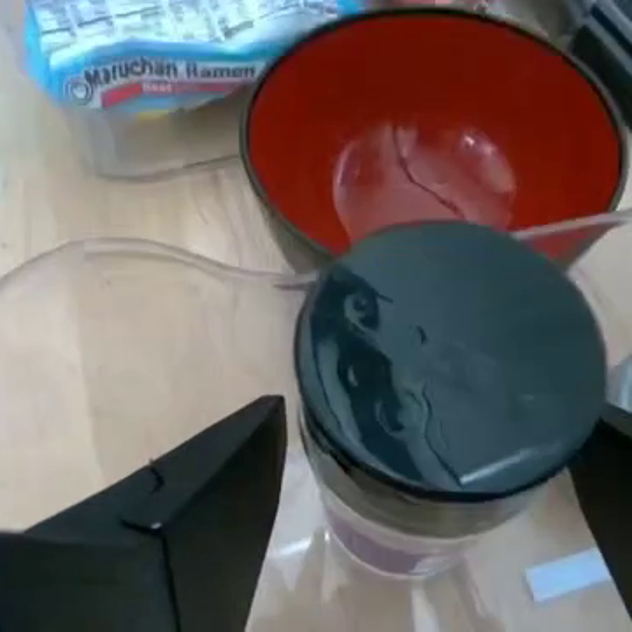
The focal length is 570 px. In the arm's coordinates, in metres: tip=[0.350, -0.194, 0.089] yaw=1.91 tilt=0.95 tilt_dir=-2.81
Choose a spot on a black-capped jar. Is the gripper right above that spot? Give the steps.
Black-capped jar: pixel (445, 395)
Going straight down, the gripper lands at: (422, 414)
Gap right in the picture ~ -0.001 m
Gap up in the picture ~ -0.011 m, after correcting for the viewing angle (in raw pixels, the point is above the landing spot)
Picture right, in the arm's axes = (cos(yaw), sin(yaw)) = (cos(1.91), sin(1.91)) = (-0.333, 0.943)
Picture up, in the arm's axes = (-sin(yaw), cos(yaw)) = (-0.943, -0.333)
Move = gap right * picture right + gap up * picture up = -0.001 * (-0.333, 0.943) + (-0.011) * (-0.943, -0.333) = (0.011, 0.003) m
Target = tip + move = (0.350, -0.194) + (0.011, 0.003) = (0.361, -0.191) m
Length of the move = sqrt(0.011**2 + 0.003**2) = 0.011 m
Lined up (within 0.02 m)? 0.011 < 0.02, so yes
